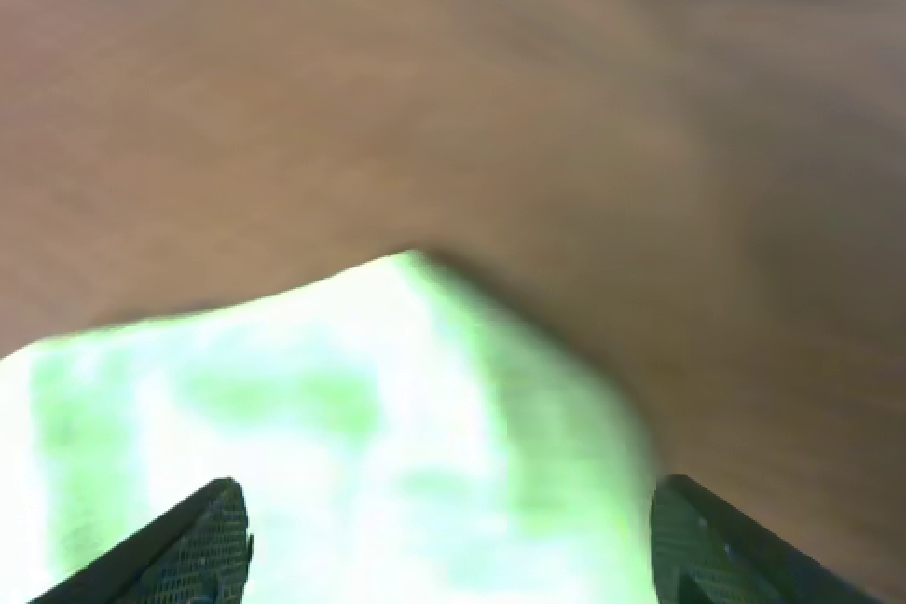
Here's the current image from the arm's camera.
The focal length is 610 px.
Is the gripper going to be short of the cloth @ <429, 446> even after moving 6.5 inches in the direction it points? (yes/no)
no
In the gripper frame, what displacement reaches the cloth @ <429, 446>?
left: 0.2 inches, down: 2.5 inches, forward: 4.0 inches
